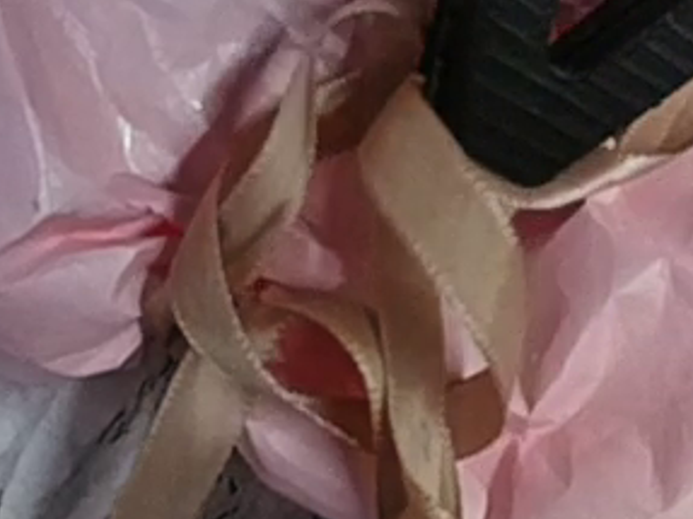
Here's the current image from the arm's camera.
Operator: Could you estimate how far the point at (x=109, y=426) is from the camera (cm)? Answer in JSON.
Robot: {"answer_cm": 12.2}
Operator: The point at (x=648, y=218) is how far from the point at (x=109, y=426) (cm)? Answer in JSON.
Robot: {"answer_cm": 8.6}
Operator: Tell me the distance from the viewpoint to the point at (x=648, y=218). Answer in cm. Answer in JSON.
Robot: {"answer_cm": 10.9}
